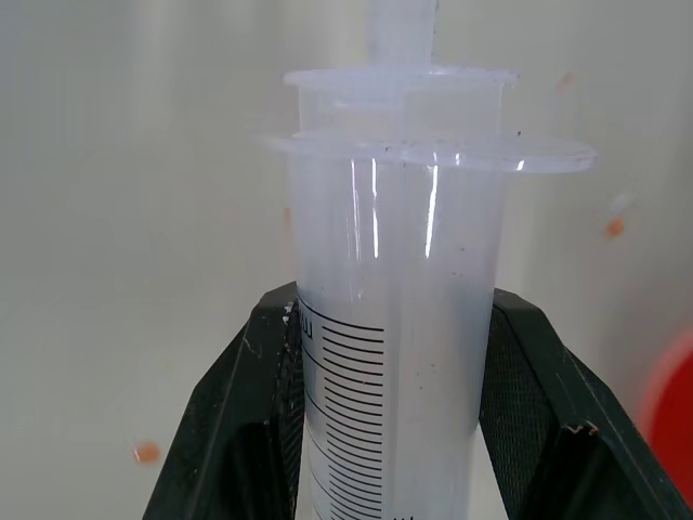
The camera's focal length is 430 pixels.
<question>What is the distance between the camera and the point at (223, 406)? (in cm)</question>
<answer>~6.3 centimeters</answer>
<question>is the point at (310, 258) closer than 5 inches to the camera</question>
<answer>Yep</answer>
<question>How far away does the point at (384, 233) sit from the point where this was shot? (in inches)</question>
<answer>~2.8 inches</answer>
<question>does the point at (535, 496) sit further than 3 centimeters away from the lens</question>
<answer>Yep</answer>
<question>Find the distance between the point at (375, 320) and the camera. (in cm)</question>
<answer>~7.5 centimeters</answer>
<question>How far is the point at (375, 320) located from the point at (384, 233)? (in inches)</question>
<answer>~0.6 inches</answer>
